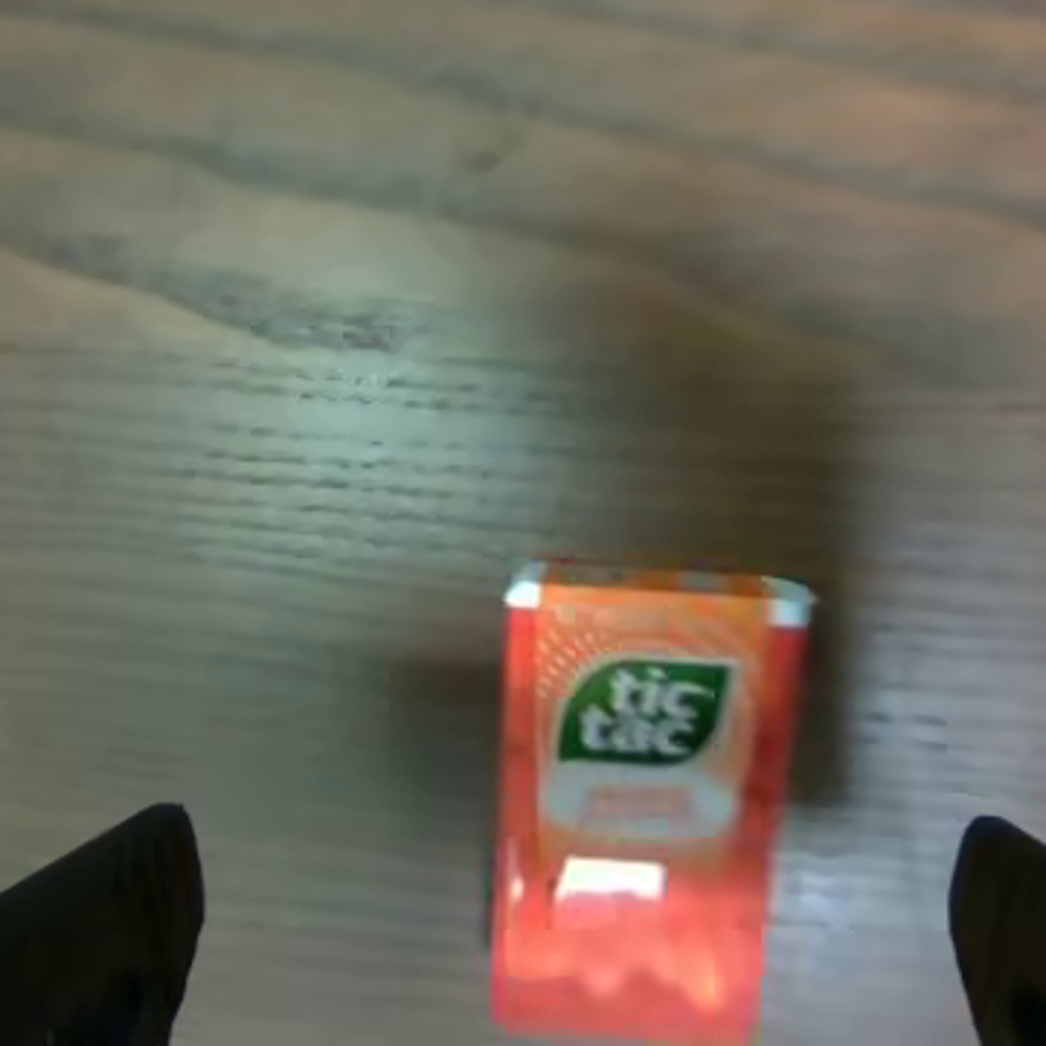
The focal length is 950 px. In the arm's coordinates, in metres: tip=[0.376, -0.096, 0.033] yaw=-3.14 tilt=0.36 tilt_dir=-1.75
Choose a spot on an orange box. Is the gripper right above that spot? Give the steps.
Orange box: pixel (649, 800)
Spot straight below the gripper: (556, 778)
Gap right in the picture: about 0.013 m
Gap up in the picture: about -0.003 m
Picture right, in the arm's axes = (cos(yaw), sin(yaw)) = (cos(-3.14), sin(-3.14)) = (-1.000, -0.002)
Picture up, in the arm's axes = (-sin(yaw), cos(yaw)) = (0.002, -1.000)
Move = gap right * picture right + gap up * picture up = 0.013 * (-1.000, -0.002) + (-0.003) * (0.002, -1.000) = (-0.013, 0.003) m
New position = tip + move = (0.376, -0.096) + (-0.013, 0.003) = (0.363, -0.093) m
Length of the move = sqrt((-0.013)^2 + 0.003^2) = 0.013 m
Lined up (within 0.02 m)? 0.013 < 0.02, so yes
